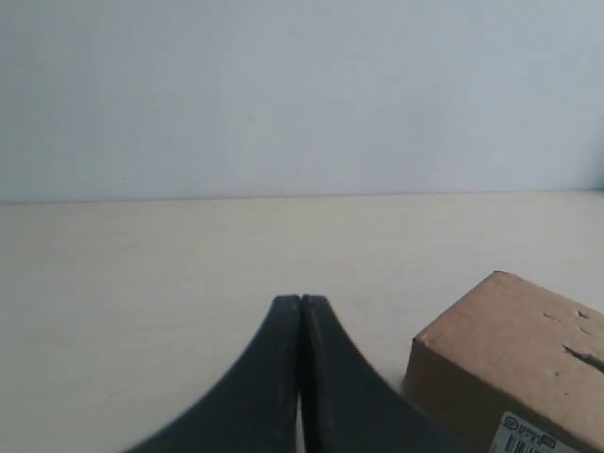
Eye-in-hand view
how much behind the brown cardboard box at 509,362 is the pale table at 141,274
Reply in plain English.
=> Depth-wise, the pale table at 141,274 exceeds the brown cardboard box at 509,362 by 23.0cm.
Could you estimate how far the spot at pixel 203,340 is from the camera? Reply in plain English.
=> The camera is separated from the spot at pixel 203,340 by 40.9cm.
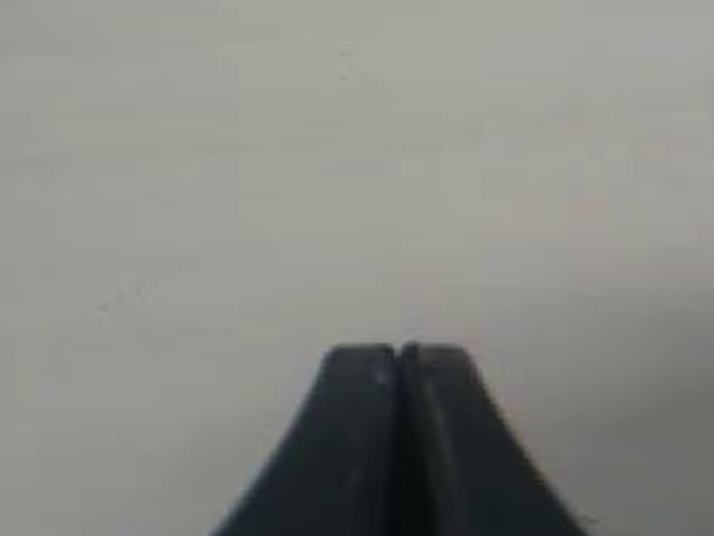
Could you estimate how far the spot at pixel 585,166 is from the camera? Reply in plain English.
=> The camera is separated from the spot at pixel 585,166 by 42.1cm.
